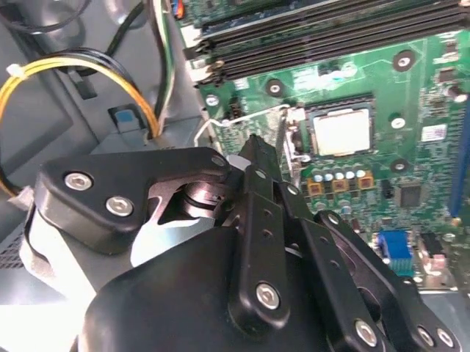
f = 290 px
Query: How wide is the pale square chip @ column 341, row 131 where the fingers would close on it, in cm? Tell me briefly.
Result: Edge to edge, the pale square chip @ column 341, row 131 spans 3.5 centimeters.
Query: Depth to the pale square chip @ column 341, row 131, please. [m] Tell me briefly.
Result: The pale square chip @ column 341, row 131 is at a depth of 0.190 meters.
